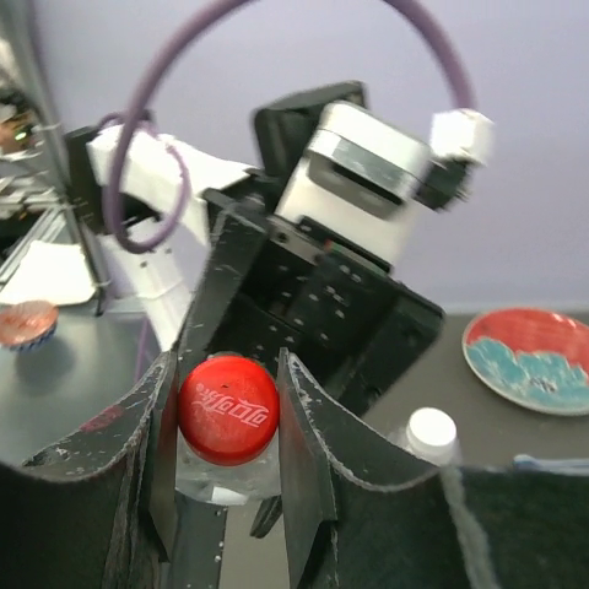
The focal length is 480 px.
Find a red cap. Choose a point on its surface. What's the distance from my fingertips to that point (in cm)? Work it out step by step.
Where the fingertips would meet: at (233, 363), depth ≈ 14.9 cm
Red cap: at (227, 401), depth ≈ 10.4 cm
Ahead = object depth - fingertip depth = 10.4 - 14.9 = -4.5 cm
Right of the fingertips ≈ 0.0 cm
Down from the fingertips ≈ 0.2 cm
Straight-line distance = sqrt(ahead^2 + right^2 + down^2) = sqrt((-4.5)^2 + 0.0^2 + 0.2^2) = 4.5 cm
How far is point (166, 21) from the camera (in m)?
0.655
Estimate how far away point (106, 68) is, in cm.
70.1
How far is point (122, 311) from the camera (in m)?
0.944
